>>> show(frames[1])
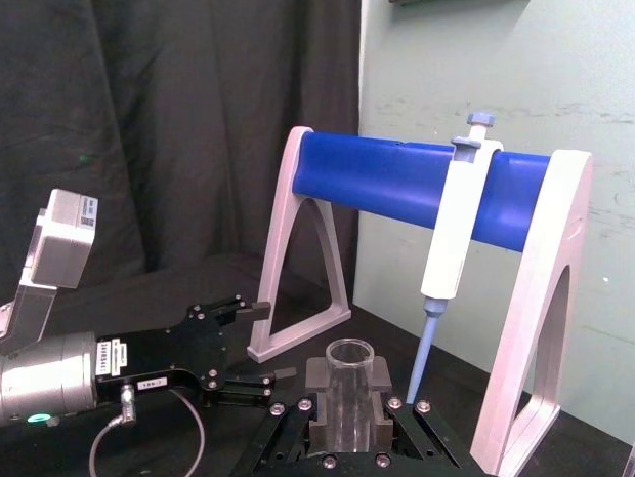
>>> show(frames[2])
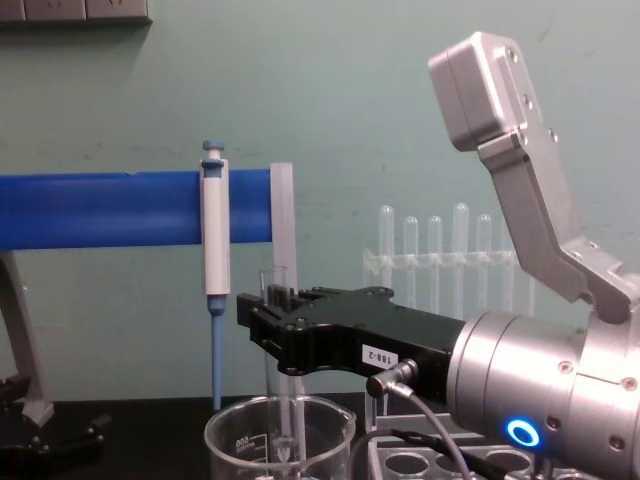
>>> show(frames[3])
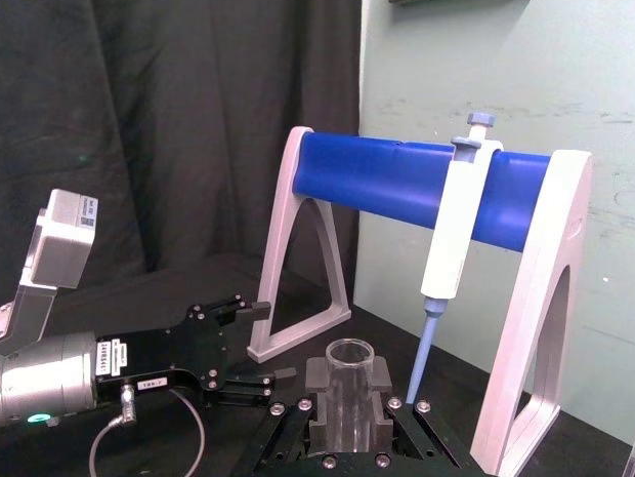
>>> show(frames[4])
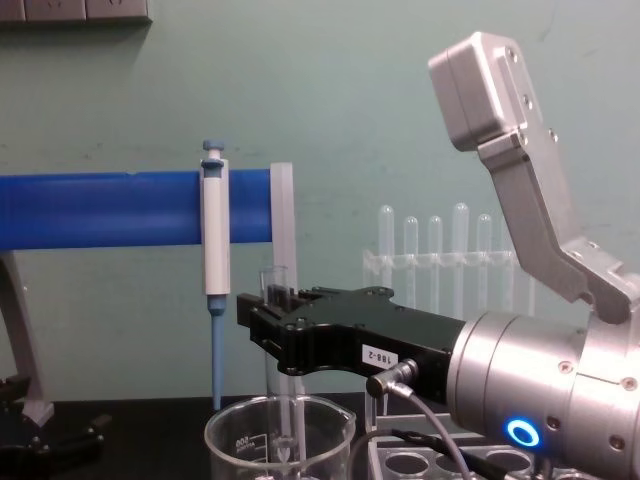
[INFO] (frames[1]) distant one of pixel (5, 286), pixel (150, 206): pixel (150, 206)
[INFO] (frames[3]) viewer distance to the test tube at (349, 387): 14.0 cm
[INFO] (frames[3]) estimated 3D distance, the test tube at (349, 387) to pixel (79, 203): 18.0 cm
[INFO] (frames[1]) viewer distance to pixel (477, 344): 84.4 cm
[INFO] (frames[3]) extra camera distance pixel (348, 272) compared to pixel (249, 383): 73.5 cm
